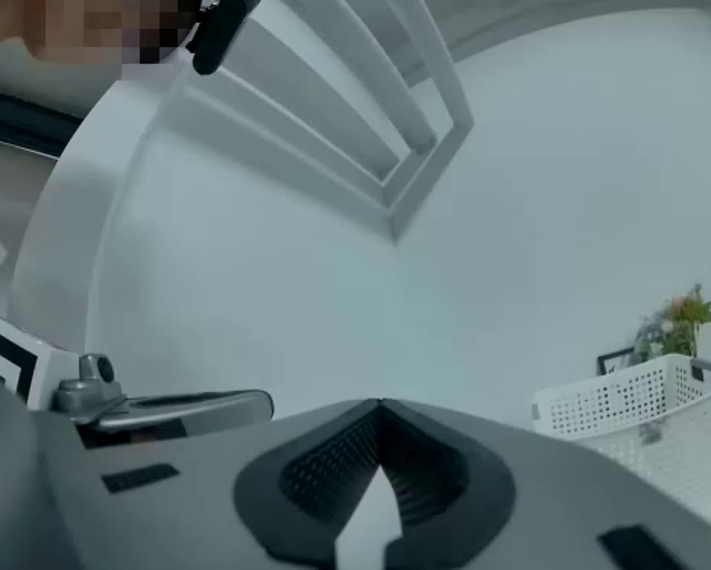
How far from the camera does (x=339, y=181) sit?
851 mm

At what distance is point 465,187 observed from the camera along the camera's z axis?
2.842 feet

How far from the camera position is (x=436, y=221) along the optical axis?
36.70 inches

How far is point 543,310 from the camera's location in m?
0.629

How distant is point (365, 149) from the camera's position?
985mm

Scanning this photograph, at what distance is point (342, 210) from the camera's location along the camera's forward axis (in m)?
0.803

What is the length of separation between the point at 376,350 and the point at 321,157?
0.719 m

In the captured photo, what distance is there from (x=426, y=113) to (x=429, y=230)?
717mm

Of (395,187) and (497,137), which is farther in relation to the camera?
(395,187)

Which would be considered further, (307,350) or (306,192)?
(306,192)

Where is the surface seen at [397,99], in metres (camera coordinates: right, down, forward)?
(0.149, -0.724, 0.744)

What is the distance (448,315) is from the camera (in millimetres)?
844

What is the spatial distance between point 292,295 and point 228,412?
41.8 cm

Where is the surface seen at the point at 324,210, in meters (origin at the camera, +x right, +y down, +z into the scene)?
(-0.102, -0.238, 0.718)

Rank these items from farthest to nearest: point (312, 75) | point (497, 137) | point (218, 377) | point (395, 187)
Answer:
point (395, 187), point (497, 137), point (312, 75), point (218, 377)

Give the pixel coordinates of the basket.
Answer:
(637, 411)

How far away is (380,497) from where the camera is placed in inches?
18.71

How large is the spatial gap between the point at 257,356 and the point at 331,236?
1.395 ft
